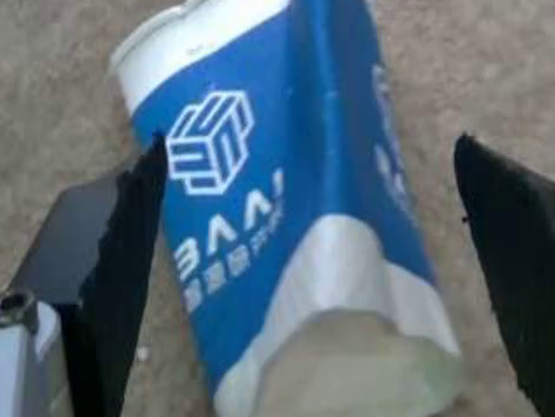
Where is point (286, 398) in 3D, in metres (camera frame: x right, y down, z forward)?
(0.002, 0.031, 0.123)

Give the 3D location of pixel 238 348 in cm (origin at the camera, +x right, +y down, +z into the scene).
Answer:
(-0.9, 2.4, 13.1)

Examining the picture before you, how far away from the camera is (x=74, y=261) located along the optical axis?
0.09 metres

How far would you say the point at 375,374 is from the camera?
12.4cm

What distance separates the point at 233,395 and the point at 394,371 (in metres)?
0.04

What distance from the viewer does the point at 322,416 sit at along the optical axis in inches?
5.13

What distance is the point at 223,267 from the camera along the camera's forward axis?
0.14 metres

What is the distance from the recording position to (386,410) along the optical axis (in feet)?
0.44

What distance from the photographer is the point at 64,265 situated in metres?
0.09

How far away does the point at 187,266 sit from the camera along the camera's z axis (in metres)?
0.15

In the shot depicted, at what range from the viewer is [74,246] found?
0.304ft

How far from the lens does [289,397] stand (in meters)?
0.12

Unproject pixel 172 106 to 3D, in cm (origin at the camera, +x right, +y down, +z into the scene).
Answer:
(-3.2, -2.3, 17.0)
